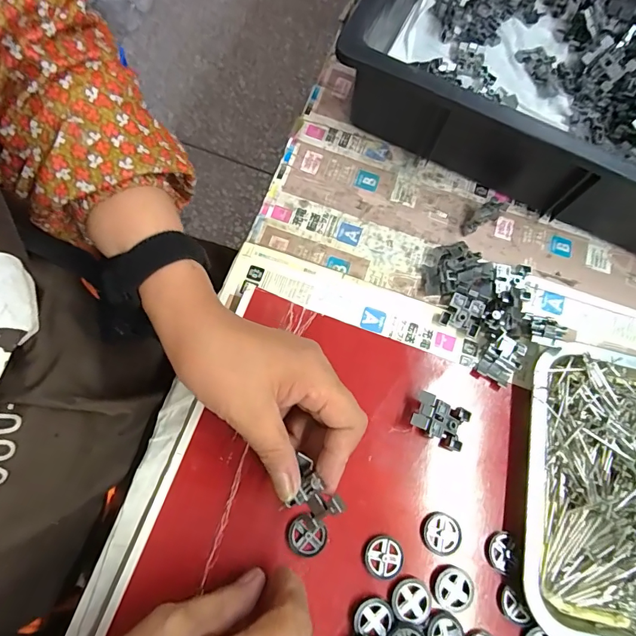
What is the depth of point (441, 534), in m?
0.31
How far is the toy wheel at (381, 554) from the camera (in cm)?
30.1
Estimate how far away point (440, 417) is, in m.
0.32
